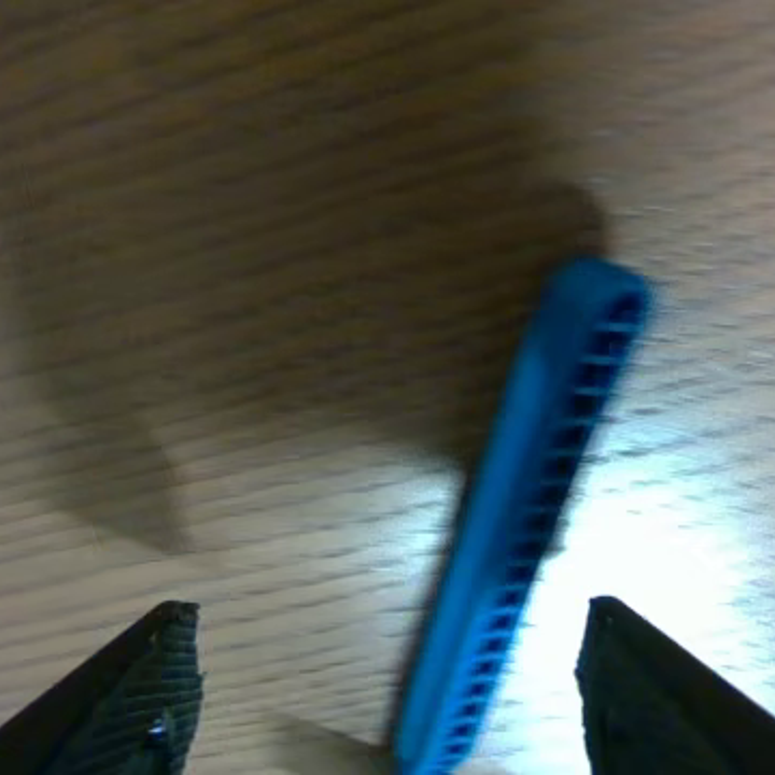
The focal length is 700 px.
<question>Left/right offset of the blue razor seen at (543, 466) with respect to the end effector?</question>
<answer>Right: 2.2cm</answer>
